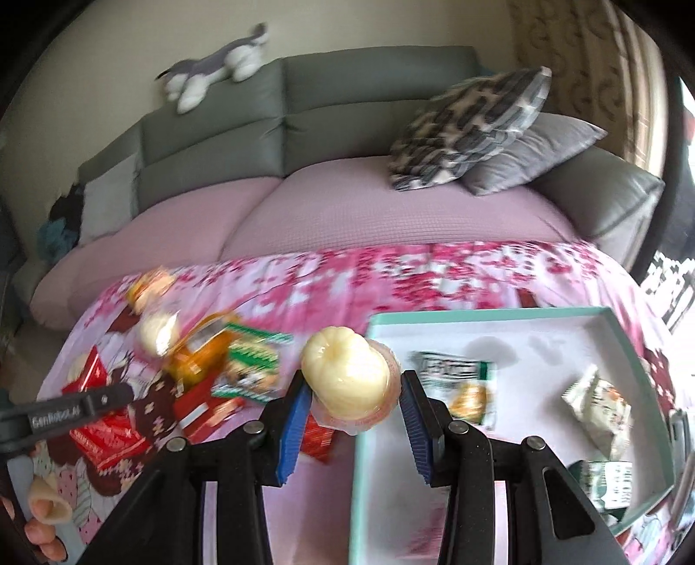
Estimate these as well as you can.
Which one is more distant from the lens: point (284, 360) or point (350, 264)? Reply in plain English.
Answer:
Point (350, 264) is farther.
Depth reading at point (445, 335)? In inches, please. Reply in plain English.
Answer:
That's 9.7in.
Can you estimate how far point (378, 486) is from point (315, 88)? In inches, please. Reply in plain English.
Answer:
roughly 43.1in
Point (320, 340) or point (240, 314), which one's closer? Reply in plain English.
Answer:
I'd say point (320, 340).
